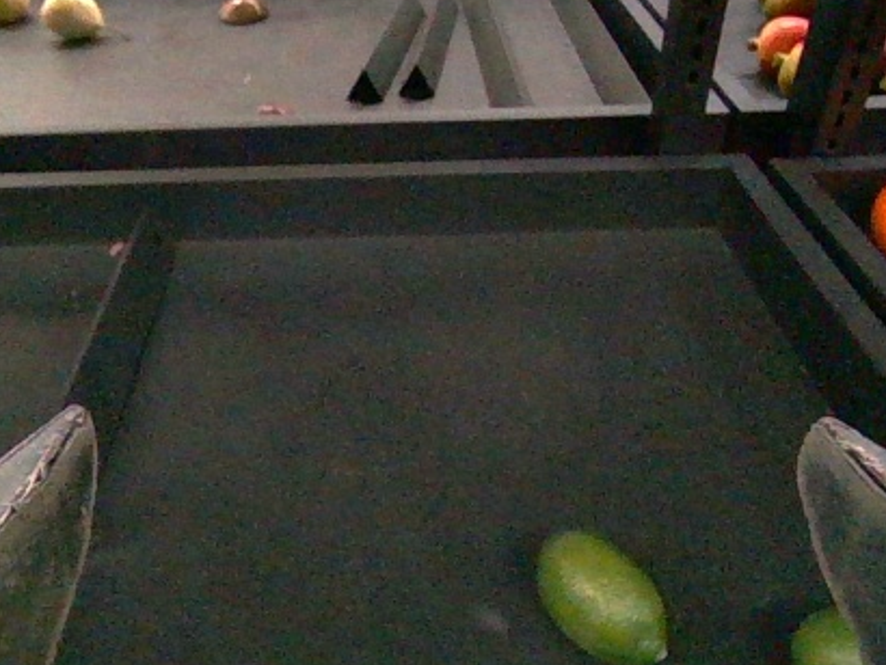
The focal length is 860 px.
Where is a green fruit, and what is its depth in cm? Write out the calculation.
Location: (599, 596)
Edges: (568, 637), (639, 567)
Apparent span = √((639 - 568)² + (637 - 567)²) = 100 px
Actual span ≈ 5.6 cm
Depth = focal length · actual span / apparent span = 860 · 5.6 / 100 = 48.2 cm
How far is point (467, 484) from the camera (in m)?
0.600
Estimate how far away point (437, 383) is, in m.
0.688
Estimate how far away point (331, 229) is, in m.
0.858
